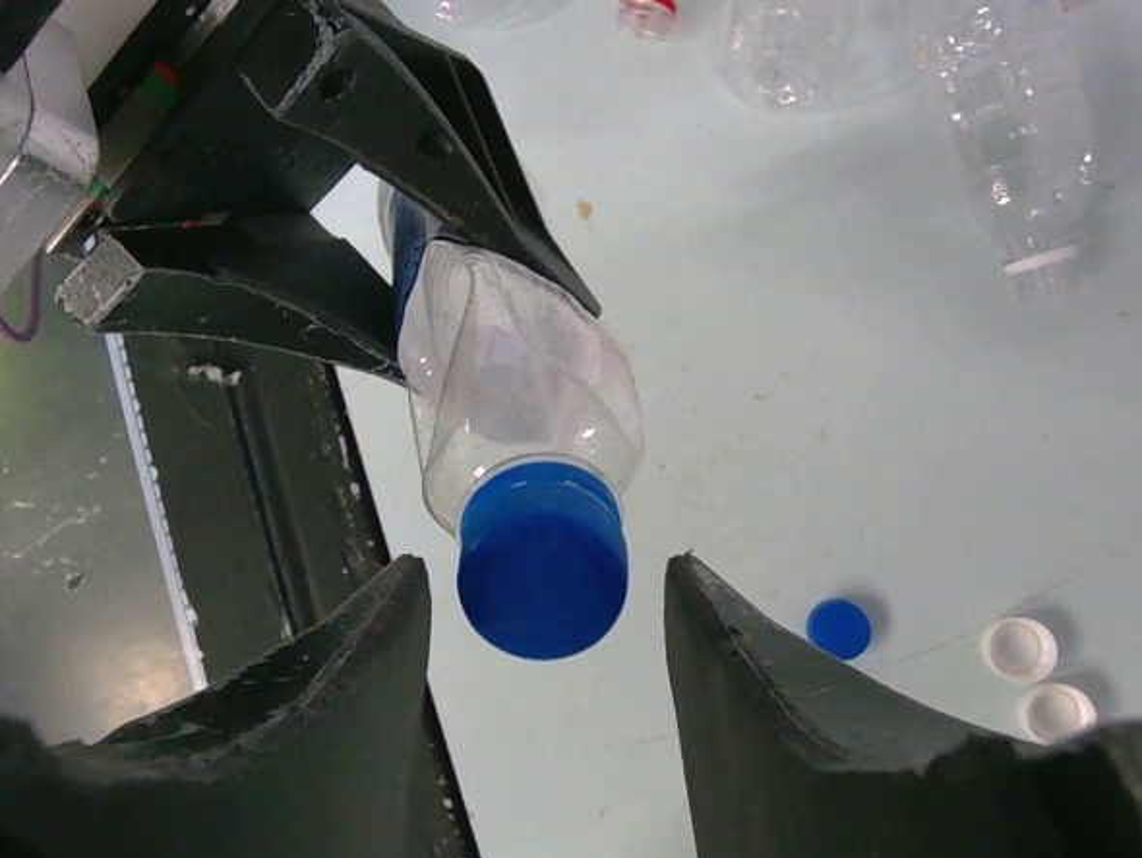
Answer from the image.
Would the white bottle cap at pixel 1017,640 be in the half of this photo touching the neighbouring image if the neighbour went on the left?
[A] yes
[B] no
[B]

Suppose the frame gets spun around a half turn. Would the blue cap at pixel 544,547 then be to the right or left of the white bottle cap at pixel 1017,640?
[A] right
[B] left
[A]

